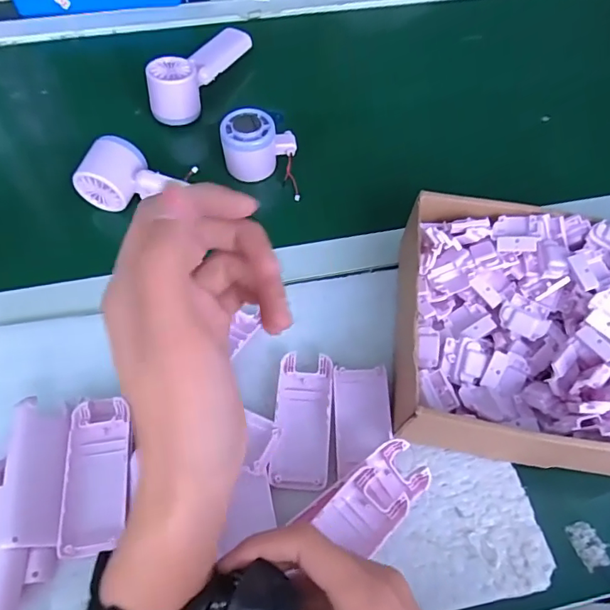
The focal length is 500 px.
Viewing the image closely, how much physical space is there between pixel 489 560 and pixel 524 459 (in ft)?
0.267

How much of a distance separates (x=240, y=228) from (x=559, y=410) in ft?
0.931

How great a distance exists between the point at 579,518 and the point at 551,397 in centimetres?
9.4

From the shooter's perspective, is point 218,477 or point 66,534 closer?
point 218,477

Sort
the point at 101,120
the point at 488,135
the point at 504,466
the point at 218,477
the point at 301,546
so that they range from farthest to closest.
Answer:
the point at 101,120 > the point at 488,135 > the point at 504,466 > the point at 301,546 > the point at 218,477

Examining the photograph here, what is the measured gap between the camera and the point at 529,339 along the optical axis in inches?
15.89

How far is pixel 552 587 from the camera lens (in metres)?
0.348

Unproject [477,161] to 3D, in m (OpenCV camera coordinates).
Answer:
(0.269, -0.224, 0.784)

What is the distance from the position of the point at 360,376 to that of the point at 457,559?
0.481 ft

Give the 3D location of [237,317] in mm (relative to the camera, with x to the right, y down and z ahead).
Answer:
(-58, 11, 432)

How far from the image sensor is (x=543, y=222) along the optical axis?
42.2 cm

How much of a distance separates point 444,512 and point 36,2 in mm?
804

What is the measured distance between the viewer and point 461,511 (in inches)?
14.62

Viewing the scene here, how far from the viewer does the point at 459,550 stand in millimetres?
357

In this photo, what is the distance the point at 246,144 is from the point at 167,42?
1.586 ft

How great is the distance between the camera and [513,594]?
344mm

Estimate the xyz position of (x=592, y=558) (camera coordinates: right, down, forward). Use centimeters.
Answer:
(20.7, 18.3, 36.1)

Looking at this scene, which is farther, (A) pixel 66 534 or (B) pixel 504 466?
(B) pixel 504 466

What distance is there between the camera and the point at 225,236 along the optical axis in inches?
8.89

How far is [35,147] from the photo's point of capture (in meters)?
0.826

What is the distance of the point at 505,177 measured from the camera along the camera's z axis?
2.458 ft

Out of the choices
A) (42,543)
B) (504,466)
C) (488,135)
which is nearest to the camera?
(42,543)

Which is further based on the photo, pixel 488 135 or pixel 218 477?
pixel 488 135
